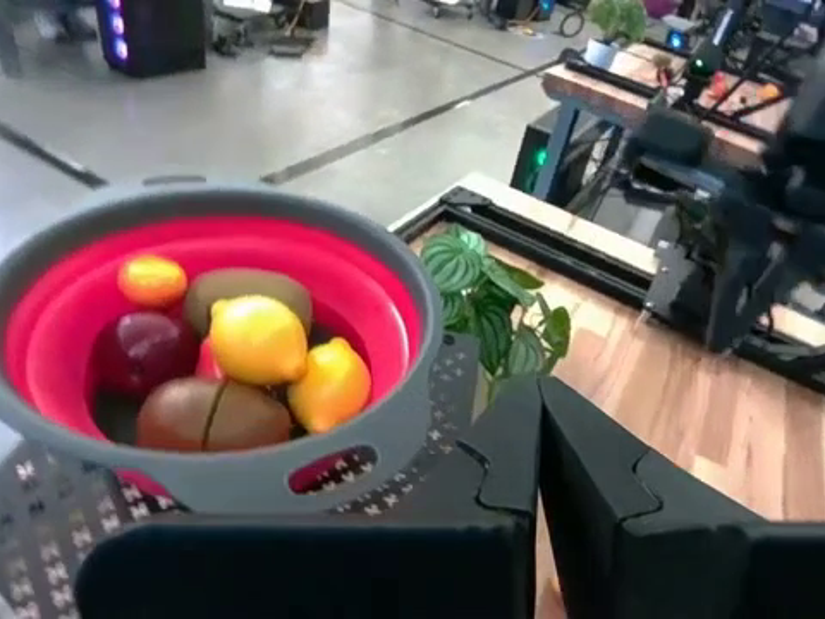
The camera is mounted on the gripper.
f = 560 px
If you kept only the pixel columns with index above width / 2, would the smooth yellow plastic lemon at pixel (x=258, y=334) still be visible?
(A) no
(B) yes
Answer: (A) no
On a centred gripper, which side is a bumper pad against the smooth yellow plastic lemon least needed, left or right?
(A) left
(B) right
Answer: (B) right
